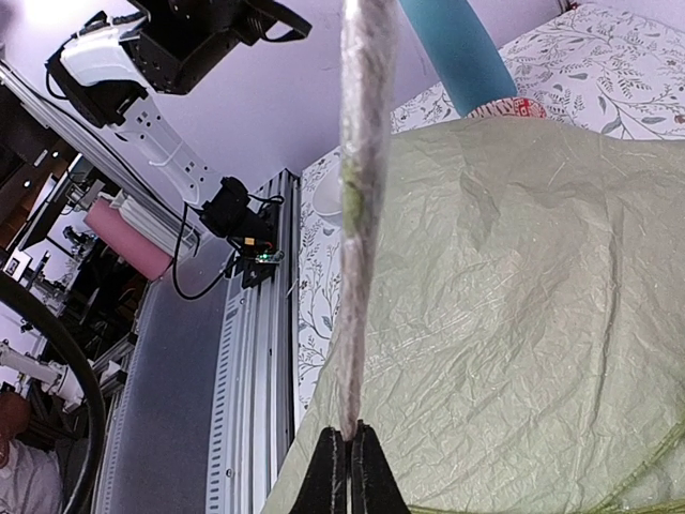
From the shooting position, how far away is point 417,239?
35.0 centimetres

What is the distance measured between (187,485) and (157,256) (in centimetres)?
65.3

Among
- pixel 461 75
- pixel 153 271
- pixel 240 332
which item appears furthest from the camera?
pixel 153 271

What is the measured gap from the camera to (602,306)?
0.233 meters

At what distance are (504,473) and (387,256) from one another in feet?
0.771

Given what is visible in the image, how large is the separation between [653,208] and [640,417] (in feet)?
0.594

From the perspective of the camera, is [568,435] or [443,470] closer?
[568,435]

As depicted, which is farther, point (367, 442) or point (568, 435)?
point (568, 435)

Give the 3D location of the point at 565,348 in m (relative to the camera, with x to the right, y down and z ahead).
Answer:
(0.168, 0.071, 0.237)

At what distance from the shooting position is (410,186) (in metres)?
0.372

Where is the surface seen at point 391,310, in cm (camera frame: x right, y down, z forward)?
(4.5, 5.2, 34.6)

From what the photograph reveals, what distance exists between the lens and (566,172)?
0.297 metres

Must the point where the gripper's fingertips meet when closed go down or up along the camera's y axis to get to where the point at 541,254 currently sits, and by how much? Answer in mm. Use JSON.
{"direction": "up", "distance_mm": 53}

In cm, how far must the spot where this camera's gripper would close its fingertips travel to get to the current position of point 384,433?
22.4

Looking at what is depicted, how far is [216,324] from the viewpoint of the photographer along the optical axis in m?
0.578

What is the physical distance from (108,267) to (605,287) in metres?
3.894

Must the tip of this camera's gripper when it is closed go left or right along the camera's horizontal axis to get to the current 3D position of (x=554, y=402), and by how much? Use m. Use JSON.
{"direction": "right", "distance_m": 0.152}

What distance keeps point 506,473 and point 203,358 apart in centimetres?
48.1

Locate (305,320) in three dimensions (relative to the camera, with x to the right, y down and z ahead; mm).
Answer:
(-50, 82, 455)

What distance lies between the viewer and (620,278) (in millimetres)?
235

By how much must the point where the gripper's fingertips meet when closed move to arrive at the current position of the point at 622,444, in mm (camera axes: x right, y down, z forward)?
(186, 75, 80)

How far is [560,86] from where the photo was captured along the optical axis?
16.17 inches

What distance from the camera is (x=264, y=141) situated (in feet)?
2.441

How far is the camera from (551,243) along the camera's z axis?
0.895 ft

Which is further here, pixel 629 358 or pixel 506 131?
pixel 506 131

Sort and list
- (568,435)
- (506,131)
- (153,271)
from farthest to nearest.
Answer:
(153,271) → (506,131) → (568,435)

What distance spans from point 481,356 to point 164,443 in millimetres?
497
